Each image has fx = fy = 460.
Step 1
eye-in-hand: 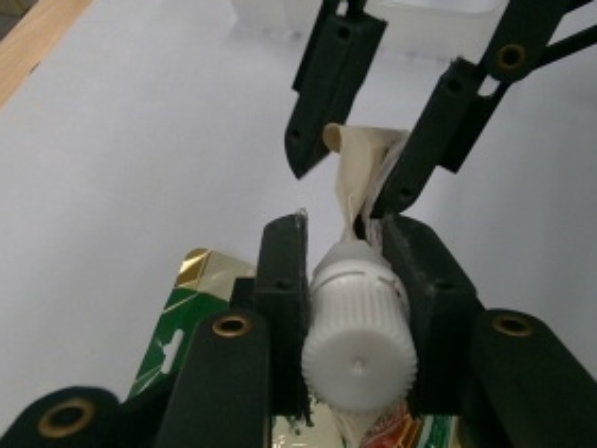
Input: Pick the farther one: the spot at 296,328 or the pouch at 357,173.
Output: The pouch at 357,173, it's more distant.
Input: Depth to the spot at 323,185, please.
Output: Depth: 31.6 centimetres.
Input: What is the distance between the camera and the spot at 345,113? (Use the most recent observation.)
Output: 12.7 centimetres or so.
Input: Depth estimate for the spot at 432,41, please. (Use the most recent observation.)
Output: Its depth is about 34.8 centimetres.
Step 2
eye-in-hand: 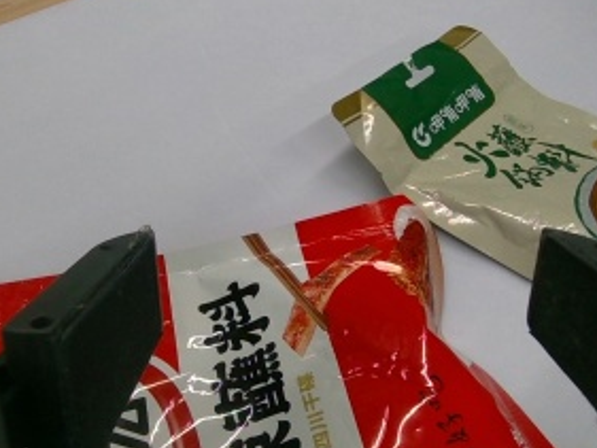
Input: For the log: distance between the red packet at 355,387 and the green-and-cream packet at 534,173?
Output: About 14.0 centimetres, straight-line.
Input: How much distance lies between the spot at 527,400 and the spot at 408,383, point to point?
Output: Roughly 5.3 centimetres.
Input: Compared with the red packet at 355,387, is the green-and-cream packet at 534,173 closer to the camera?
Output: no
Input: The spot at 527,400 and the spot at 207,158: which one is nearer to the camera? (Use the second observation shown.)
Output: Looks like the spot at 527,400.
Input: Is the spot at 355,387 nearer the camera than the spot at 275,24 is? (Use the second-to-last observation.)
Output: yes
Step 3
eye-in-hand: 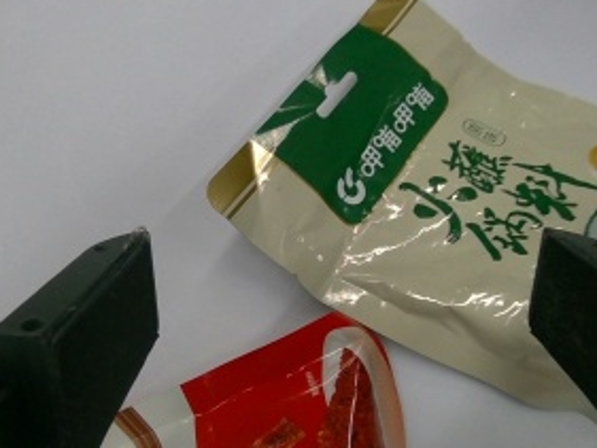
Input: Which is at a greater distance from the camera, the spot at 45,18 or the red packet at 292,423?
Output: Farther: the spot at 45,18
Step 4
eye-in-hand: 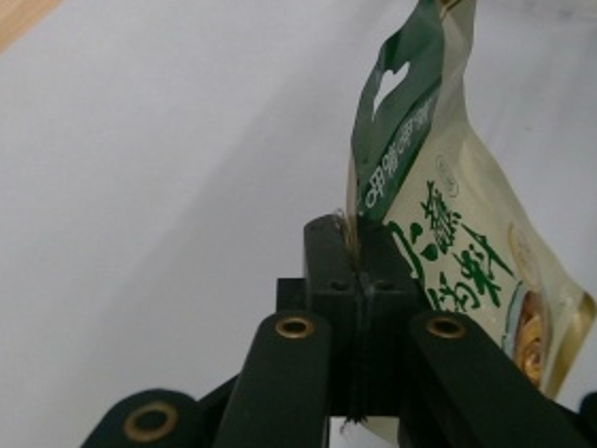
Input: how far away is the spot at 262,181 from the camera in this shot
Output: Around 26.4 centimetres.
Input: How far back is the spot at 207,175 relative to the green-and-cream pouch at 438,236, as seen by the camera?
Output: 11.5 centimetres.
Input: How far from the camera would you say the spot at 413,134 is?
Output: The depth is 13.6 centimetres.
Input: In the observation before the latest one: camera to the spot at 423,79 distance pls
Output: The spot at 423,79 sits about 18.4 centimetres away.
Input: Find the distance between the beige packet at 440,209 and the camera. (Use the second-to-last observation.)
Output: It's roughly 16.3 centimetres from the lens.
